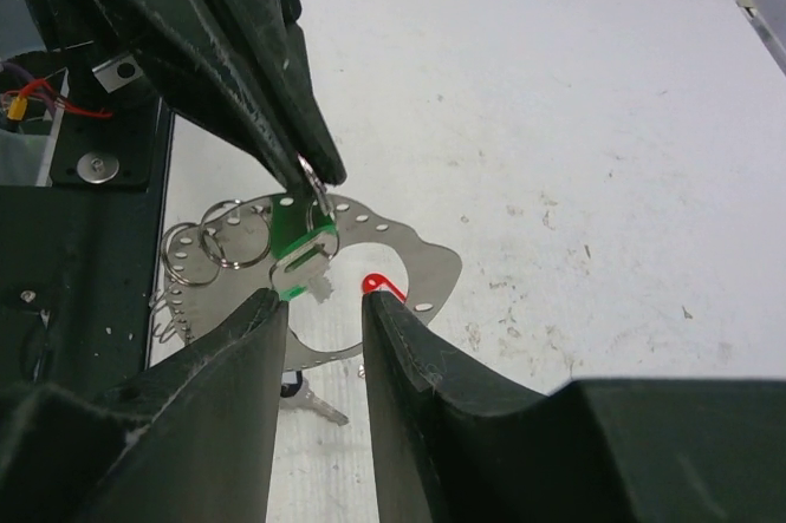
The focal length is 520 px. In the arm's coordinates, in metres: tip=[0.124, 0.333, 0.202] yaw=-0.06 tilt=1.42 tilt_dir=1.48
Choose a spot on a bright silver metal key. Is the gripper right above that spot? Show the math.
Bright silver metal key: at (306, 401)
Where the gripper would land: (275, 432)
Offset right in the picture ≈ 0.020 m
Offset up in the picture ≈ 0.019 m
Picture right, in the arm's axes = (cos(yaw), sin(yaw)) = (cos(-0.06), sin(-0.06)) = (0.998, -0.060)
Picture up, in the arm's axes = (-sin(yaw), cos(yaw)) = (0.060, 0.998)
Move = offset right · picture right + offset up · picture up = 0.020 · (0.998, -0.060) + 0.019 · (0.060, 0.998) = (0.021, 0.018) m
New position = tip + move = (0.124, 0.333) + (0.021, 0.018) = (0.145, 0.351) m
Length of the move = √(0.021² + 0.018²) = 0.028 m
Lined up (within 0.02 m)? 0.028 ≥ 0.02, so no
